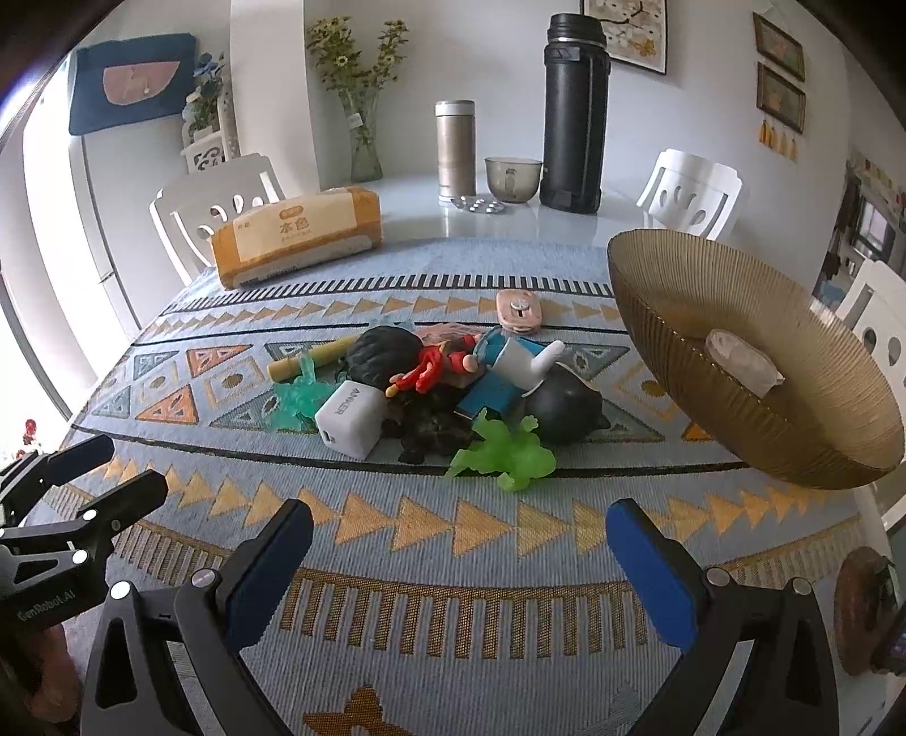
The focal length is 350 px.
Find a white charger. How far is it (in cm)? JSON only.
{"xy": [350, 418], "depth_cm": 15.7}
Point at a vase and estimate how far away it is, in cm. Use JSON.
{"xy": [366, 152], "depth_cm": 75.8}
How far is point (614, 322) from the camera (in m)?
0.259
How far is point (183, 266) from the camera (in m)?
0.481
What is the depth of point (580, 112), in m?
0.374
